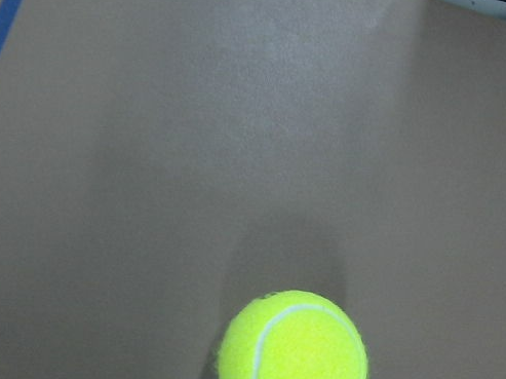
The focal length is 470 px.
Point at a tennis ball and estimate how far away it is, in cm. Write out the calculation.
Position in the image: (292, 354)
Edges: (217, 359), (366, 359)
Apparent size = 366 - 217 = 149 px
Physical size ≈ 6.9 cm
Distance = focal length * physical size / apparent size = 470 * 6.9 / 149 = 21.8 cm
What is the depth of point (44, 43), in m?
0.269
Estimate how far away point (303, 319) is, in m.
0.212
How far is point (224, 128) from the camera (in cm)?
27.5
